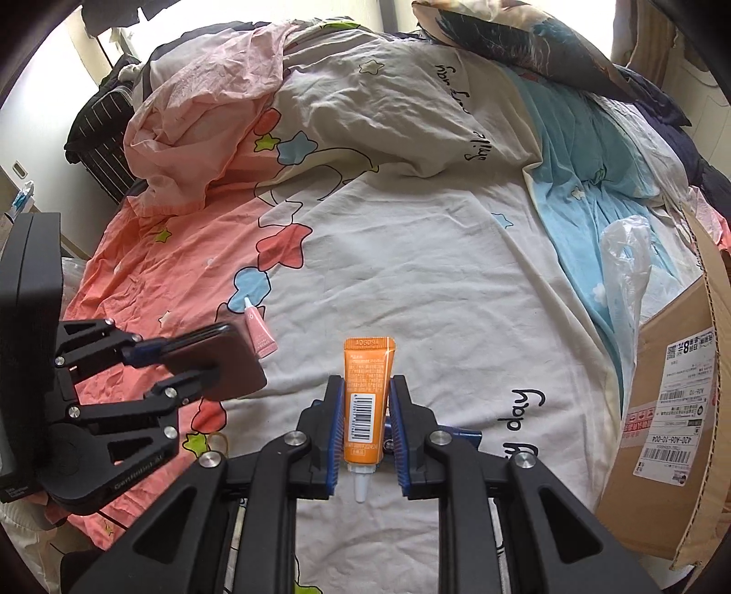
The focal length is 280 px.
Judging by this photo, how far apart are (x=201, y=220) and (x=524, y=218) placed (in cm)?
47.2

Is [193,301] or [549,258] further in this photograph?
[193,301]

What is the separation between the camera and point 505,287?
265 millimetres

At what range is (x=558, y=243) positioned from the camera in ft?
0.88

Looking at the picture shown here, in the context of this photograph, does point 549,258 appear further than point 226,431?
Yes

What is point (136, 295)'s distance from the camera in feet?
1.11

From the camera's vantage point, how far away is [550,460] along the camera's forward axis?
0.19 metres

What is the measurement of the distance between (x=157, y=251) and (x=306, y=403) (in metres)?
0.37

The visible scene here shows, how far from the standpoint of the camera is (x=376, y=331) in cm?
26.7

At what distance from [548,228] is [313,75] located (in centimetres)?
39.0

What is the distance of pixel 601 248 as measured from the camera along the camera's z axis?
0.701ft

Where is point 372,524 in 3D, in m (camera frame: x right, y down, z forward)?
(0.005, 0.181, 0.191)

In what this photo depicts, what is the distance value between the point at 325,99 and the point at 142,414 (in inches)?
15.78

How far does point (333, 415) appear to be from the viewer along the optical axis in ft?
0.30

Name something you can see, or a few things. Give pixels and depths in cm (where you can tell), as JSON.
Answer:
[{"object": "clear plastic bag", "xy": [626, 261]}, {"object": "cardboard box", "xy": [677, 411]}, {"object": "orange tube", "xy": [366, 401], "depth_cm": 11.7}, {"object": "patterned quilt", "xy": [411, 255], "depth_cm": 29.6}]

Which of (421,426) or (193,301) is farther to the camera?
(193,301)

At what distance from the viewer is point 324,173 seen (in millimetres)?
378

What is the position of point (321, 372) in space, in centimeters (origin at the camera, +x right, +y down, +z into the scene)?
(-4.2, 5.6, 25.8)
